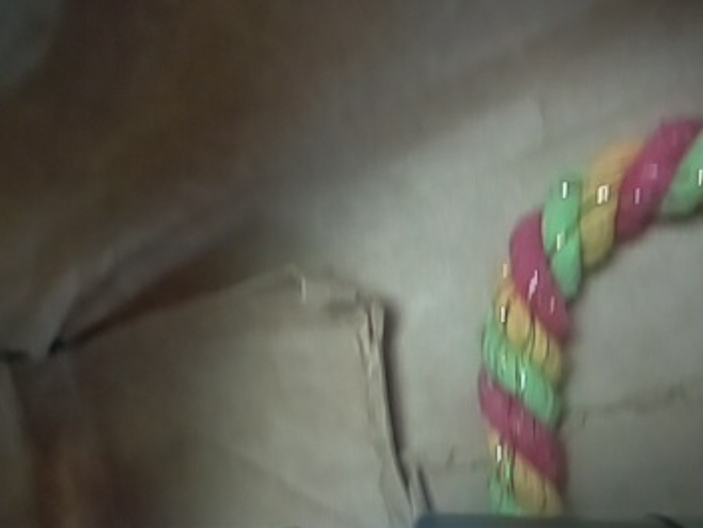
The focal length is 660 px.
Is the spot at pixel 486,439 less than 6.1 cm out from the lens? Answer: no
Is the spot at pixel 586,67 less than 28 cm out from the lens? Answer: yes
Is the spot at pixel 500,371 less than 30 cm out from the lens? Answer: yes
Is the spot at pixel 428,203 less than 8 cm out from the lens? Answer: no
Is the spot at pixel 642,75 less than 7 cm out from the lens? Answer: no
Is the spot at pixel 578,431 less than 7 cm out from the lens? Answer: no
